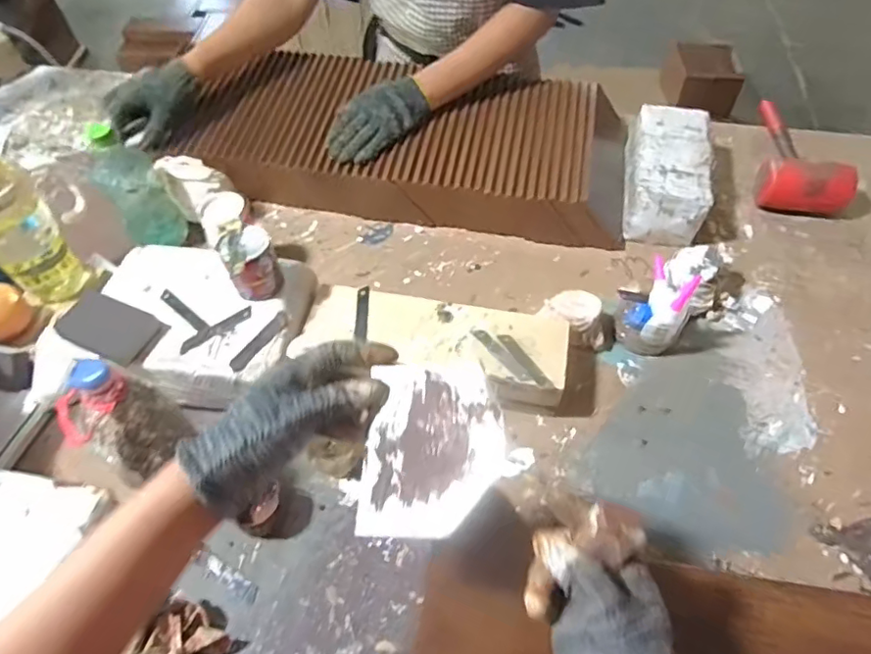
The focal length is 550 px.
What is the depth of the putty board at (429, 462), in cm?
37.7
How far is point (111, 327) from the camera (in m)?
0.663
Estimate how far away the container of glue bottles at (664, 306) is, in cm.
75.0
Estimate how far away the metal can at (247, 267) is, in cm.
69.9
